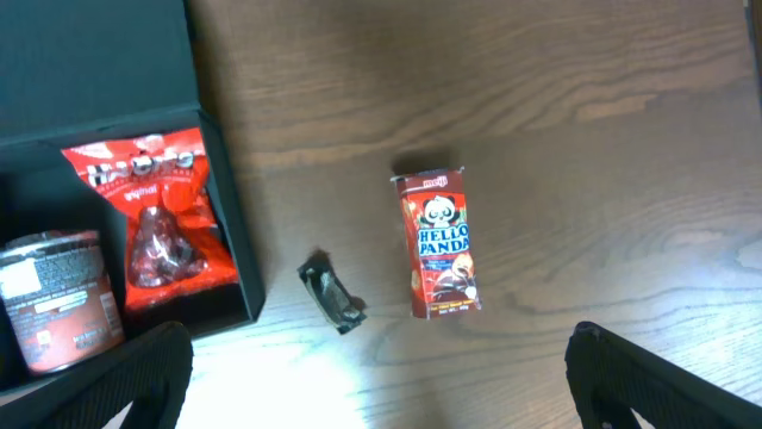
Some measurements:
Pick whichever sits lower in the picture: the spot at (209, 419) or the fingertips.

The spot at (209, 419).

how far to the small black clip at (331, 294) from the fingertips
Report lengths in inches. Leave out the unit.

11.9

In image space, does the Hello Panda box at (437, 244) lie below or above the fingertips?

Above.

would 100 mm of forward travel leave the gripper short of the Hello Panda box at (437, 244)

Yes.

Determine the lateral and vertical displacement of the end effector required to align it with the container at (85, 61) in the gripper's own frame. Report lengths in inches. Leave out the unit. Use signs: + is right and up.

-9.4, 2.1

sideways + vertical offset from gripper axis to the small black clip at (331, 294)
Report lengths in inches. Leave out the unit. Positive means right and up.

-1.9, -6.6

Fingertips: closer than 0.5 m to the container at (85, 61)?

Yes.

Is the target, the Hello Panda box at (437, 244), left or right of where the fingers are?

right

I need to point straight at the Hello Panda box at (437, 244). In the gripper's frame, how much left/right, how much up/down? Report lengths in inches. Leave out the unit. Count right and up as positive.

2.2, -4.5

